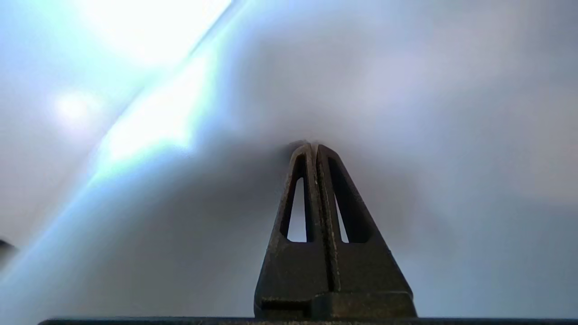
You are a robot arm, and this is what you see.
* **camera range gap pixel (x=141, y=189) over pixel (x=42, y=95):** 44 mm
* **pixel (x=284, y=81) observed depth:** 214 mm
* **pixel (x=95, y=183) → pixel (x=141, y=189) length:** 39 mm
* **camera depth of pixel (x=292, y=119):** 227 mm
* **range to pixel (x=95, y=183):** 252 mm
